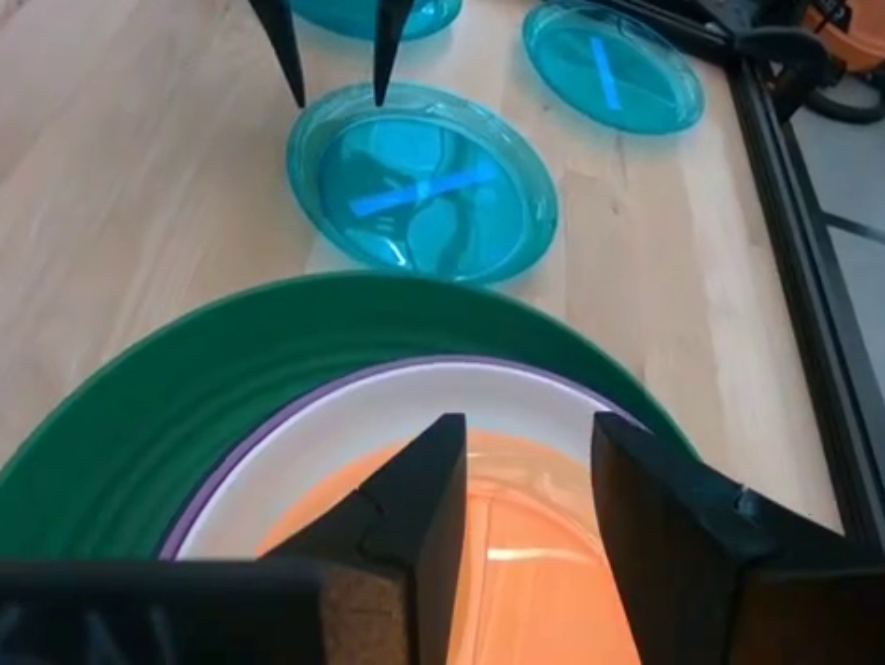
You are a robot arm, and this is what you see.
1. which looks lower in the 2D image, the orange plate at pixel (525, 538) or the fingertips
In the 2D image, the orange plate at pixel (525, 538) appears lower than the fingertips.
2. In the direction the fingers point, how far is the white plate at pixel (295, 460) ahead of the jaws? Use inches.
2.6in in the pointing direction.
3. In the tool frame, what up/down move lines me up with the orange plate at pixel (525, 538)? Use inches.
Go 3.2in down.
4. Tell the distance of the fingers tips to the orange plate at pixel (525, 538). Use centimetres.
That's about 11.0cm.
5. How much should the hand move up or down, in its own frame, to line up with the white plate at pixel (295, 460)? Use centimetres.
Shift 4.8cm down.
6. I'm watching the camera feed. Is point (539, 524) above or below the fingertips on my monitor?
In the photo, point (539, 524) is below the fingertips.
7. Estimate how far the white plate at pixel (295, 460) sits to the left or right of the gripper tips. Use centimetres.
From here, 6.4cm left.
